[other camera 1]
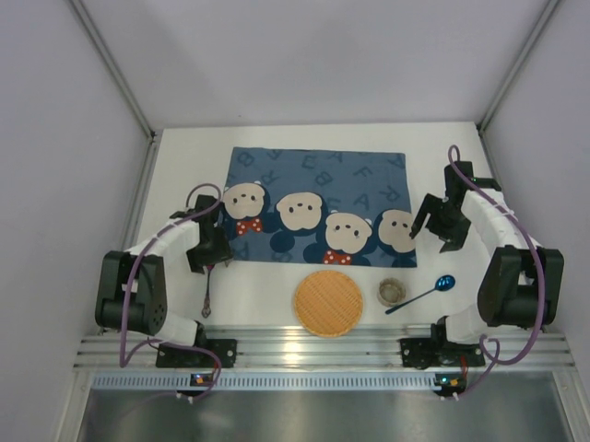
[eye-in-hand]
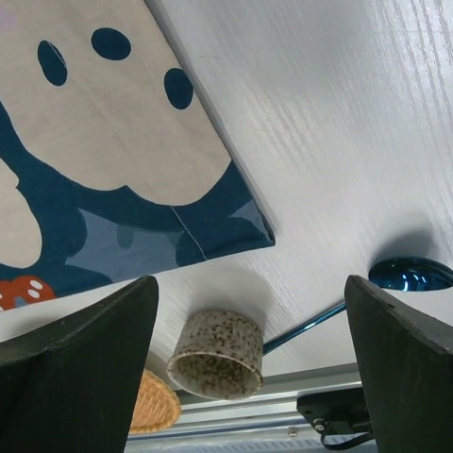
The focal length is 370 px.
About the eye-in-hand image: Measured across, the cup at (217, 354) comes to 6.5 cm.
